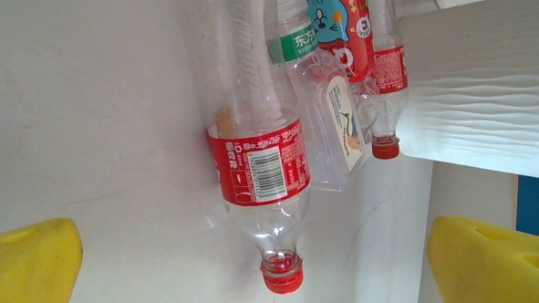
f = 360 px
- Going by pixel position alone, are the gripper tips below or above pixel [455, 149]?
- Below.
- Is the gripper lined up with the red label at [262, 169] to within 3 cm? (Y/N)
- N.
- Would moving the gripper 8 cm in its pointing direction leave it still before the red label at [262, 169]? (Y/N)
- Y.
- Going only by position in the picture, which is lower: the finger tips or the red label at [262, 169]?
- The finger tips.
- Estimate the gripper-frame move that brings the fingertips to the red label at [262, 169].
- Right by 0.6 cm, down by 5.8 cm, forward by 10.9 cm.
